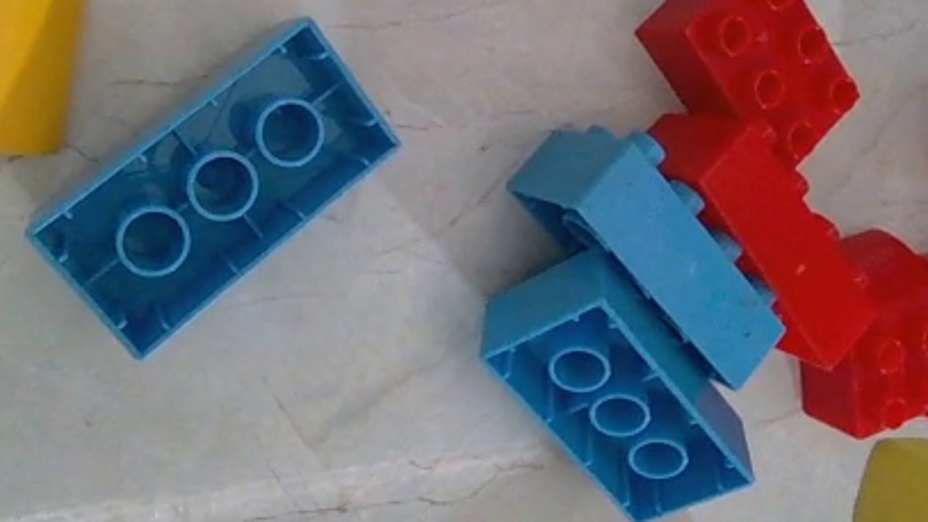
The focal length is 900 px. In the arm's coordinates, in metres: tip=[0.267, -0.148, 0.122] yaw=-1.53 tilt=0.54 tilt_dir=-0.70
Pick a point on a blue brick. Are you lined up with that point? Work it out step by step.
Blue brick: at (215, 183)
Where the gripper would land: (219, 288)
Error right in the picture ~ -0.003 m
Error up in the picture ~ 0.023 m
Picture right, in the arm's axes = (cos(yaw), sin(yaw)) = (cos(-1.53), sin(-1.53)) = (0.041, -0.999)
Picture up, in the arm's axes = (-sin(yaw), cos(yaw)) = (0.999, 0.041)
Move = error right * picture right + error up * picture up = -0.003 * (0.041, -0.999) + 0.023 * (0.999, 0.041) = (0.023, 0.004) m
Target = tip + move = (0.267, -0.148) + (0.023, 0.004) = (0.290, -0.144) m
Length of the move = sqrt(0.023**2 + 0.004**2) = 0.023 m
Lined up (within 0.02 m)? 0.023 >= 0.02, so no
